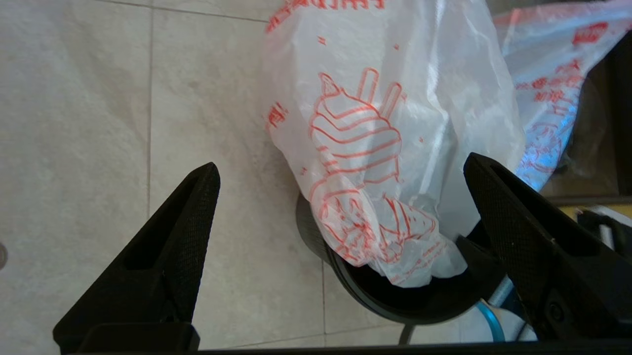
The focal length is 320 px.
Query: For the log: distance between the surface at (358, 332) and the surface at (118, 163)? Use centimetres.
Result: Roughly 53.7 centimetres
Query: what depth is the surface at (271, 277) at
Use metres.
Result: Roughly 0.596 metres
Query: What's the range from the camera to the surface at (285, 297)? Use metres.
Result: Roughly 0.600 metres
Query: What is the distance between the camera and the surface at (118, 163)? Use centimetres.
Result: Roughly 54.1 centimetres
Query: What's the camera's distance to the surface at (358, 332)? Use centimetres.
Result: Roughly 63.4 centimetres
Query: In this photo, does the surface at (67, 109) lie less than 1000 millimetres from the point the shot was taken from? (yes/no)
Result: Yes
